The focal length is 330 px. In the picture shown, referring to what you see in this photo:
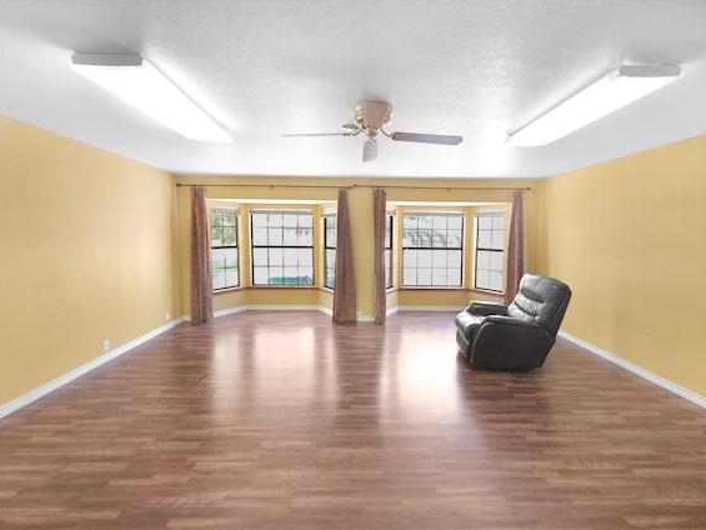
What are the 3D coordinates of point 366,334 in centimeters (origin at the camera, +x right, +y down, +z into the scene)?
(22, 110, 522)

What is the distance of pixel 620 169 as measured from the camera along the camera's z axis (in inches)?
154

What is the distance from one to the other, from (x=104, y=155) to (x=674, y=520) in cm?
583

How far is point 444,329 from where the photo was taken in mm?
5529

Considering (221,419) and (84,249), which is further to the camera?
(84,249)

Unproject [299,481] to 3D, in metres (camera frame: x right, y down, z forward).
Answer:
(-0.34, 1.37, 2.09)

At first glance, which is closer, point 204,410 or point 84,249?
point 204,410

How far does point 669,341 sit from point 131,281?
6.36 meters

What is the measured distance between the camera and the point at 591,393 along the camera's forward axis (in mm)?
3253

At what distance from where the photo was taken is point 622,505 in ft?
6.21

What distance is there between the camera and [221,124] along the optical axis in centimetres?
290

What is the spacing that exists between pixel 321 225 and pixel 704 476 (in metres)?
5.96

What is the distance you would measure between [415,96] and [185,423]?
310cm

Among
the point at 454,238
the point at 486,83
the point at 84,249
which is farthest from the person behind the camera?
the point at 454,238

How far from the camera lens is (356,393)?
325cm

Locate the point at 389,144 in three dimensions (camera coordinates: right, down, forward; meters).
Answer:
(0.38, -1.26, 3.43)

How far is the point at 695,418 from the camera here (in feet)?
9.17

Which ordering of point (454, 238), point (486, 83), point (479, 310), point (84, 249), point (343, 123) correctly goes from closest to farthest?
point (486, 83) → point (343, 123) → point (84, 249) → point (479, 310) → point (454, 238)

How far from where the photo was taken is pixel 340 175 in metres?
5.57

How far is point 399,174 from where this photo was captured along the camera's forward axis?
5271 millimetres

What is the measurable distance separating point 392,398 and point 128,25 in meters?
3.23

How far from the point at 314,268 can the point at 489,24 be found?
5735mm

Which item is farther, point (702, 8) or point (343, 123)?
point (343, 123)
